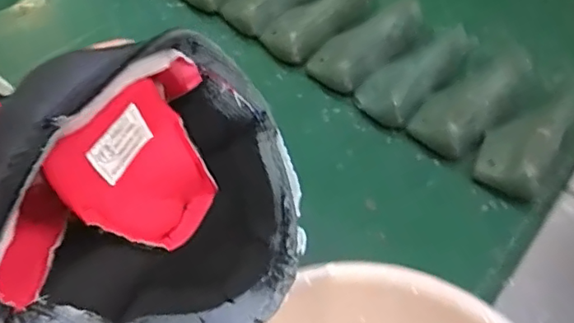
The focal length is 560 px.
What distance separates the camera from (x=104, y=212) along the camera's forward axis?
0.278 m

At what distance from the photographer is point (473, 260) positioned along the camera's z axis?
61.0 centimetres

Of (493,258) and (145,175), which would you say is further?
(493,258)

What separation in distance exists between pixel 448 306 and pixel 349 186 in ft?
0.850

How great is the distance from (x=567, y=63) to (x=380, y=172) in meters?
0.449

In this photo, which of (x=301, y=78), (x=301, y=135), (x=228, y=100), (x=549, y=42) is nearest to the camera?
(x=228, y=100)

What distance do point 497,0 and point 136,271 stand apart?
88.4 centimetres

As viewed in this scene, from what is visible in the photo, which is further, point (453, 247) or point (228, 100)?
point (453, 247)

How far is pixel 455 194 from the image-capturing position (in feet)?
2.216

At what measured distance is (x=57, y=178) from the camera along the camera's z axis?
259mm

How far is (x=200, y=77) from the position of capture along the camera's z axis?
0.302 m

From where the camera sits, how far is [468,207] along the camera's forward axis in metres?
0.662

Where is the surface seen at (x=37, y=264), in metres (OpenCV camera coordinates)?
(-0.119, 0.049, 0.268)

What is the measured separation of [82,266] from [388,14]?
2.019 feet

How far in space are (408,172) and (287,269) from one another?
392 mm

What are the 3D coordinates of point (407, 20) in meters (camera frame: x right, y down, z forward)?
(0.169, -0.199, 0.794)

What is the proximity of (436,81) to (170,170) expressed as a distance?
0.528 m

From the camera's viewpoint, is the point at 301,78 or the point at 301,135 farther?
the point at 301,78

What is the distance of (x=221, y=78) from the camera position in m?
0.304

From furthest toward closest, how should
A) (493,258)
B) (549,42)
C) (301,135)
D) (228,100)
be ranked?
(549,42) > (301,135) > (493,258) > (228,100)

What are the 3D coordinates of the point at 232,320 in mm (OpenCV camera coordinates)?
(-31, 90, 319)

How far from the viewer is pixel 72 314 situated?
26.8cm

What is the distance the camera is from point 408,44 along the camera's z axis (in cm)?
78.9
